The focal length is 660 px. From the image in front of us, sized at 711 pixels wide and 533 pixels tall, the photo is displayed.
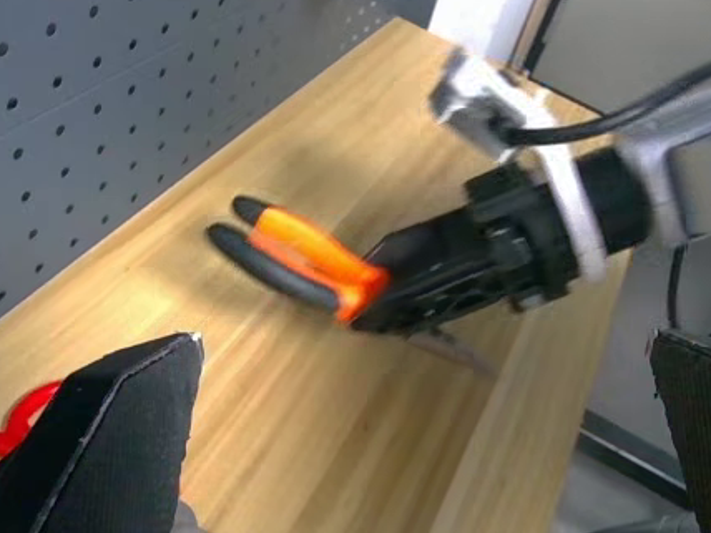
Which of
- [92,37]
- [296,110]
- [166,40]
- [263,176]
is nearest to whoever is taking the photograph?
[92,37]

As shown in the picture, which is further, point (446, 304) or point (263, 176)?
point (263, 176)

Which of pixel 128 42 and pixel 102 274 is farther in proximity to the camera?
pixel 102 274

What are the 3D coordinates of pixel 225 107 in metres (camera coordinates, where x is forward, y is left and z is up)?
(0.431, 0.085, 0.104)

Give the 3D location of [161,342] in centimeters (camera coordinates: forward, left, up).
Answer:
(9.3, 2.8, -1.1)

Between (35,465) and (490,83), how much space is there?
252 mm

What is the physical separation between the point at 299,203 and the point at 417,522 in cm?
22.1

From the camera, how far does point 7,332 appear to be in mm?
325

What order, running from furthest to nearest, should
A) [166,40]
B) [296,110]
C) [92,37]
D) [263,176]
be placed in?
1. [296,110]
2. [263,176]
3. [166,40]
4. [92,37]

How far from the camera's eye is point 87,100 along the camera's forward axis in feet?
1.019

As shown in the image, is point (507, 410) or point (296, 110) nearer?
point (507, 410)

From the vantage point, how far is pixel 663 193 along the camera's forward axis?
0.954ft

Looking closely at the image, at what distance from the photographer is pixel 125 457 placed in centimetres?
7.4

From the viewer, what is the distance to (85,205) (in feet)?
1.141

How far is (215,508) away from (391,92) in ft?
1.279

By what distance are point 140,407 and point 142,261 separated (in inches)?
12.17

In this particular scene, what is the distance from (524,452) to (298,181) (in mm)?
232

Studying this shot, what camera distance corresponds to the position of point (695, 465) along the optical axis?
8.8 centimetres

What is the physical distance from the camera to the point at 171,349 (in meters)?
0.093

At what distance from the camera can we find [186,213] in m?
0.407

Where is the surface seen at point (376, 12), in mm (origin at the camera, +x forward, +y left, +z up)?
(605, -19, 233)

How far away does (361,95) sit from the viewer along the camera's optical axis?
1.802 feet

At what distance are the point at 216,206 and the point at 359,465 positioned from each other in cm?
19.0
